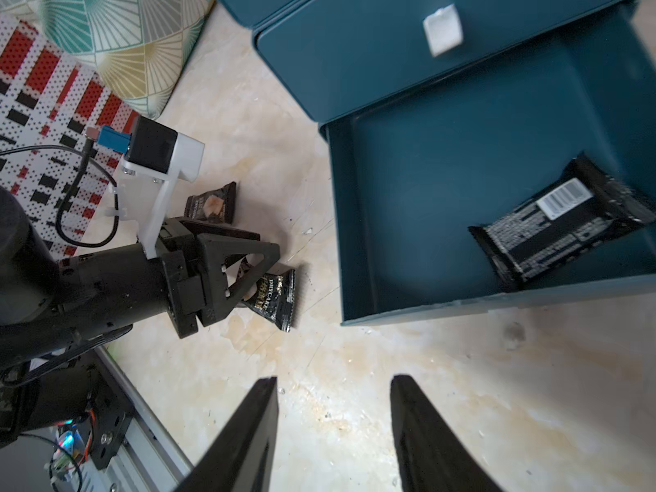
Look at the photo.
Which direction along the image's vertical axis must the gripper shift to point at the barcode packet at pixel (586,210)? Up.
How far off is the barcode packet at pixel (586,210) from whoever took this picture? 0.170 m.
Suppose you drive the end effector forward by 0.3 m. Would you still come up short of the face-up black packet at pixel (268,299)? Nope.
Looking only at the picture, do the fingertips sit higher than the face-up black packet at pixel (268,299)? Nope.
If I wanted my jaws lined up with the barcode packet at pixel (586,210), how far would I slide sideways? Right by 0.157 m.
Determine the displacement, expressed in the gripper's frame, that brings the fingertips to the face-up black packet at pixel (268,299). Left by 0.061 m, down by 0.078 m, forward by 0.153 m.
